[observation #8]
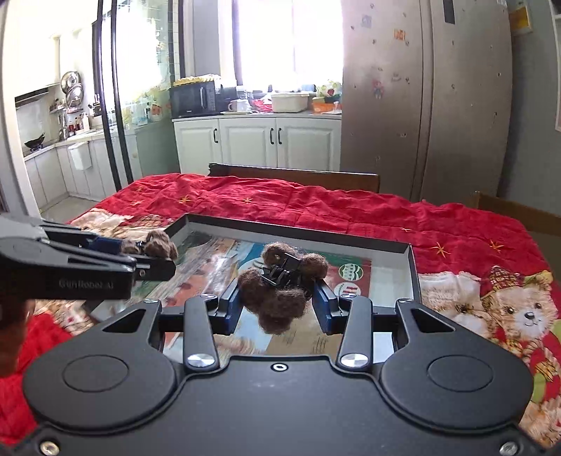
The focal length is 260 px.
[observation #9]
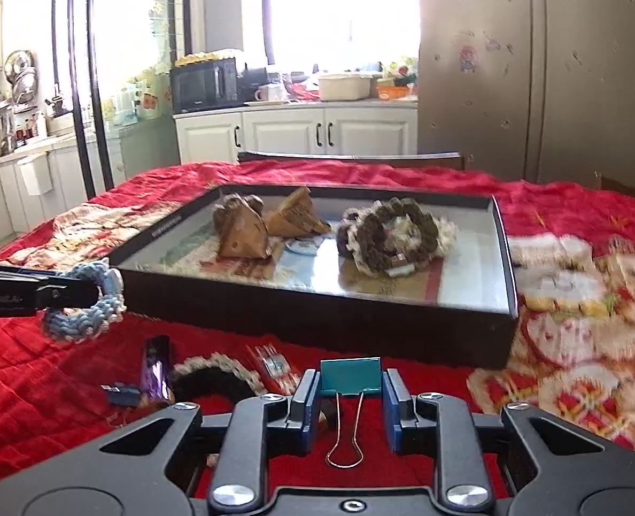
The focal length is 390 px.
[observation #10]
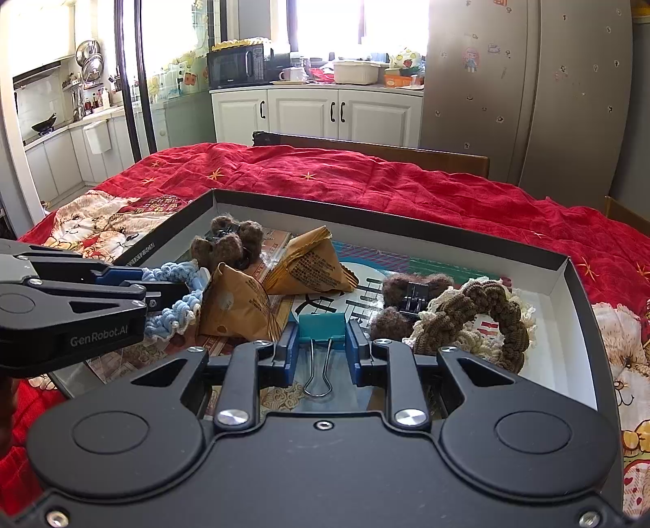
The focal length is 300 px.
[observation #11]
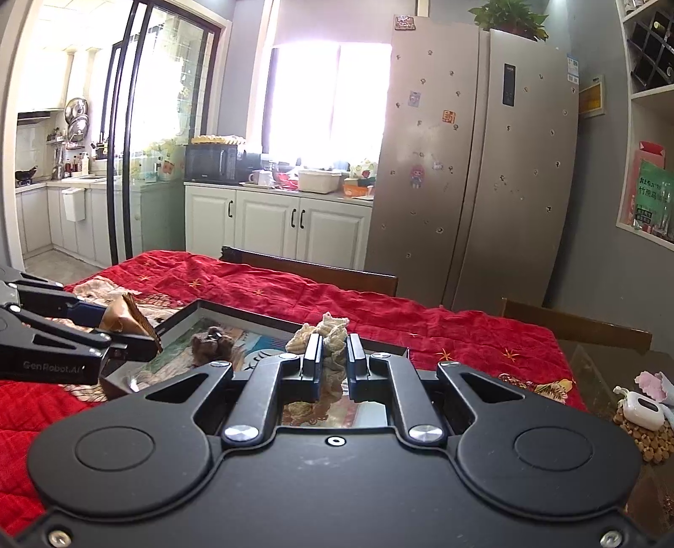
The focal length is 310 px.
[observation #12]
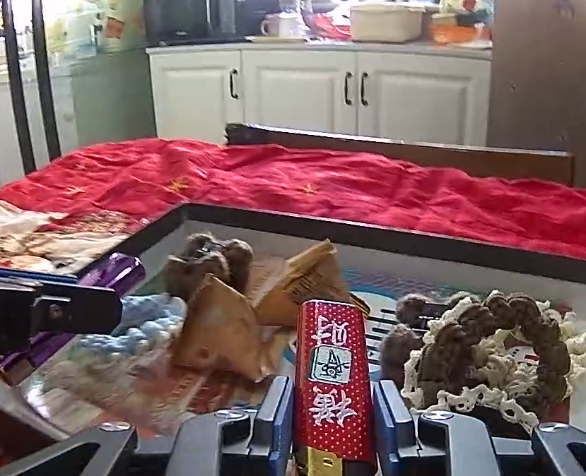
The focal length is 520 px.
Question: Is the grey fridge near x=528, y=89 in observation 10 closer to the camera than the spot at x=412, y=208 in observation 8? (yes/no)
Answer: no

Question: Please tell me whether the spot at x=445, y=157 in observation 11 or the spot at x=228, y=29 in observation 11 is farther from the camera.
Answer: the spot at x=228, y=29 in observation 11

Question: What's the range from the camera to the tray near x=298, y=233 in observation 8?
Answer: approximately 33.3 centimeters

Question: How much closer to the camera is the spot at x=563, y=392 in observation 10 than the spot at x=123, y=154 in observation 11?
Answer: 136.4 centimeters

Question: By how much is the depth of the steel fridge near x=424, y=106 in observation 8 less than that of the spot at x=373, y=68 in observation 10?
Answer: 44.5 centimeters

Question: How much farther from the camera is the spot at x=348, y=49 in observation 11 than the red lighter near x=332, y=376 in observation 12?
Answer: 174.4 centimeters

